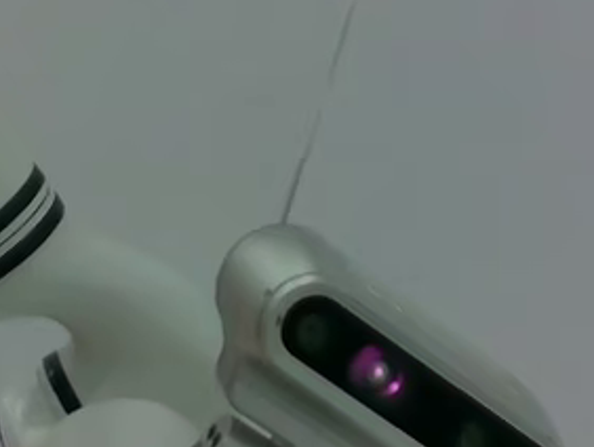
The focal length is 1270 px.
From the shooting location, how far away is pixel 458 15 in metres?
0.700

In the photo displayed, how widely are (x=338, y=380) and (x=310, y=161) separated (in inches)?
17.27

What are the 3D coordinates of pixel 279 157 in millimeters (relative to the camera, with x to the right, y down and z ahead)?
(-10, -37, 716)

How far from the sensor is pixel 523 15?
0.704 meters

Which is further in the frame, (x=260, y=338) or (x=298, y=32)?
(x=298, y=32)

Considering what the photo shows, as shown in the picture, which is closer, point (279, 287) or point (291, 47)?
point (279, 287)

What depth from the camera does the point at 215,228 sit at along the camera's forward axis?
0.719 meters

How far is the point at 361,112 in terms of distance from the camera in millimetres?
715

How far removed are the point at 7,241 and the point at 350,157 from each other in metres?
0.373

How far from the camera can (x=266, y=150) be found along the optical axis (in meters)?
0.714

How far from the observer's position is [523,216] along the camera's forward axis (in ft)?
2.431

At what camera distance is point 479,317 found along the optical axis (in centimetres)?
75.1

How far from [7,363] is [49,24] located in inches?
7.59

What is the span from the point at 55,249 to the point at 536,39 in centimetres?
40.3

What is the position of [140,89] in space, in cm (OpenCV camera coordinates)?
(-8.6, -7.4, 69.8)

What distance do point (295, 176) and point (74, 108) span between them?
0.422 ft

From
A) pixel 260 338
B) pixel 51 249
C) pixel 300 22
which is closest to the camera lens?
pixel 260 338

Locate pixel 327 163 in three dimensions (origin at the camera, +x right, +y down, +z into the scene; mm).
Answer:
(17, -34, 720)

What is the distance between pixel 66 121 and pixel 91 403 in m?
0.341

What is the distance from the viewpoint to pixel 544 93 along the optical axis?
0.718 metres

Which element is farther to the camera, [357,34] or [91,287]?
[357,34]

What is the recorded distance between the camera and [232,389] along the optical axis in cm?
29.7

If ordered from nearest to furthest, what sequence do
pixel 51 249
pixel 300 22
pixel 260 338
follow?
pixel 260 338 < pixel 51 249 < pixel 300 22
